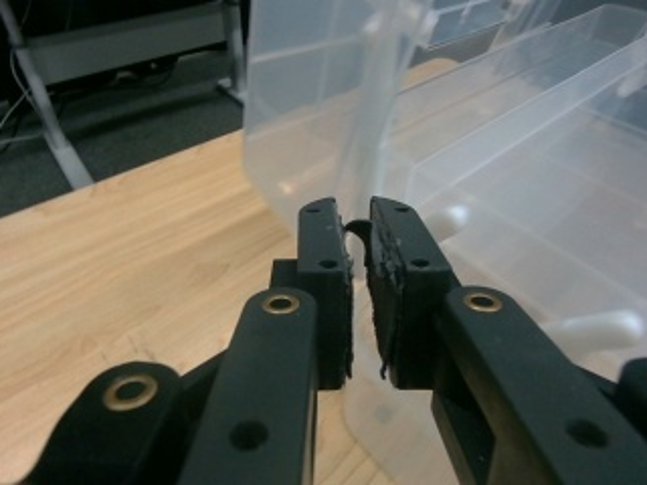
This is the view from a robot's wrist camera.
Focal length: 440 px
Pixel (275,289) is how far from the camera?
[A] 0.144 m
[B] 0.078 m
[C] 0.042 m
[B]
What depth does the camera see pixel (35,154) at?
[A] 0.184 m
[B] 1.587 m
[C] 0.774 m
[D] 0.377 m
[B]
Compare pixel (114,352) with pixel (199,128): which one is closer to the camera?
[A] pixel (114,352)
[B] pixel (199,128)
[A]
